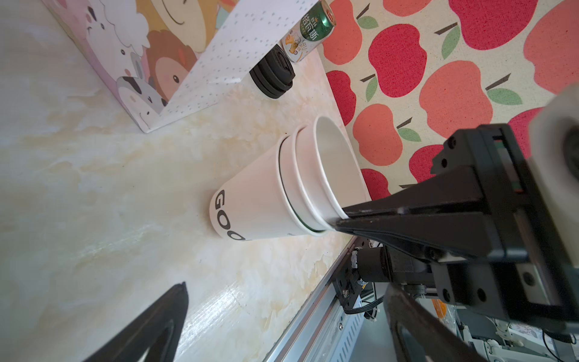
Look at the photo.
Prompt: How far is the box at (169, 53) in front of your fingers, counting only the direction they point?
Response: 103 mm

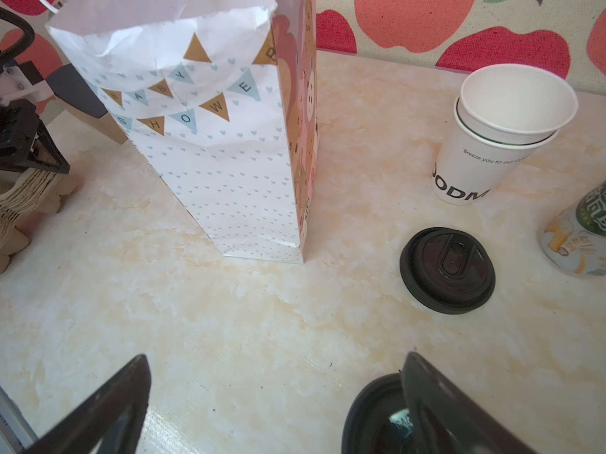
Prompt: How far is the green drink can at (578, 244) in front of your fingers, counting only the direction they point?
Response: 146 mm

